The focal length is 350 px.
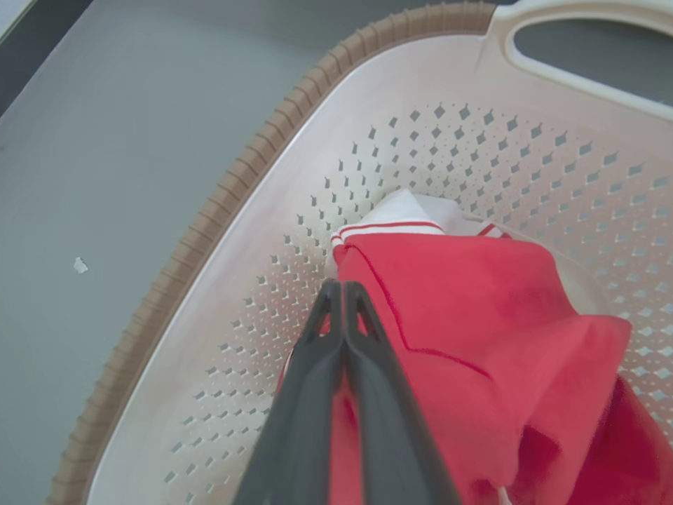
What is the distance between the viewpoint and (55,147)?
14.62 inches

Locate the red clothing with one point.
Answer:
(484, 316)

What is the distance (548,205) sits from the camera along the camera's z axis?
0.20 meters

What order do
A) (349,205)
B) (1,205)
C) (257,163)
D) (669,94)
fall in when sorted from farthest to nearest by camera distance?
(1,205)
(669,94)
(349,205)
(257,163)

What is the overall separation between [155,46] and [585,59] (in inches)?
18.34

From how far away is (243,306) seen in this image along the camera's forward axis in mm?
166

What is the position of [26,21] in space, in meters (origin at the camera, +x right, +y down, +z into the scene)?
(-0.360, -0.269, 0.378)

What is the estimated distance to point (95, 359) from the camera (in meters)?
0.29

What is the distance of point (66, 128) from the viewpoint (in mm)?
378

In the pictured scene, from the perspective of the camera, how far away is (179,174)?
33.4cm

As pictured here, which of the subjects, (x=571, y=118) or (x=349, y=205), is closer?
(x=571, y=118)

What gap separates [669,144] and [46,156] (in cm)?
51.8

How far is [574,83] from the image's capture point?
0.14m

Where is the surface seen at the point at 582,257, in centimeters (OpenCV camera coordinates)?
(15.9, 0.3, 21.3)

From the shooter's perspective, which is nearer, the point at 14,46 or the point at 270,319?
the point at 270,319

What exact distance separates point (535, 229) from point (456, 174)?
67mm

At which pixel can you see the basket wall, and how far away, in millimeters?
(434, 139), 195 millimeters

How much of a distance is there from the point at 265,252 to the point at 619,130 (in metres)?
0.17

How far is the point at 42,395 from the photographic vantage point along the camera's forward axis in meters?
0.29
